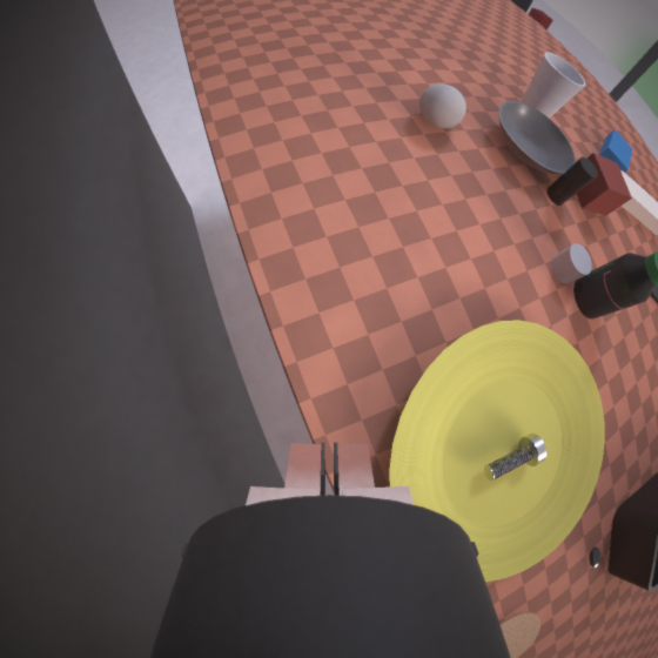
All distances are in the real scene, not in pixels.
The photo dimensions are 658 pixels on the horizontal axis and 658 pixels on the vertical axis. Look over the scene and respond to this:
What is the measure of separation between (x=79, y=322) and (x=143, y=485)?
154 mm

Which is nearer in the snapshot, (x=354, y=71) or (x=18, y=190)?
(x=18, y=190)

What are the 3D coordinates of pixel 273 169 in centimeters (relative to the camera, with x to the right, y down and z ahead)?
(-5.6, -16.1, 30.5)

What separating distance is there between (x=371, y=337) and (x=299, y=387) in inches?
2.91

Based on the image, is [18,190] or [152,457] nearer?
[18,190]

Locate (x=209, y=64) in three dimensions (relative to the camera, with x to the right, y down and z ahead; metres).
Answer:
(-0.166, -0.369, 0.338)

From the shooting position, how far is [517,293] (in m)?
0.302

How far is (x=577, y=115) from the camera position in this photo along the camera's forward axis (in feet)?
1.291

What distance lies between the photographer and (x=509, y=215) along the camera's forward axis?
321mm

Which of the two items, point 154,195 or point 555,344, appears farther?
point 154,195

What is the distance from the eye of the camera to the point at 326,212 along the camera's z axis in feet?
0.984

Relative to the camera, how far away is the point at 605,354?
30.0cm

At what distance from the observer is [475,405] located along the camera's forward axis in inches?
10.68

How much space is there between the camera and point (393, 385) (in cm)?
27.3

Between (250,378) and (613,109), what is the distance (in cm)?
129.1

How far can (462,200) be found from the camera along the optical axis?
0.318 m

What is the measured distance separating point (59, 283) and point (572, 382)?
0.487 metres

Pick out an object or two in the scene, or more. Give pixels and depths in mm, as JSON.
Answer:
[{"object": "plate", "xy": [490, 422], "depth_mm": 269}, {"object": "ball", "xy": [442, 106], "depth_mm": 293}, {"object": "plug", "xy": [595, 557], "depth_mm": 241}, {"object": "bottle", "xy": [617, 284], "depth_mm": 242}, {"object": "cylinder", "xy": [571, 263], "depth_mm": 282}, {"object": "coaster", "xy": [519, 632], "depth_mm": 222}]
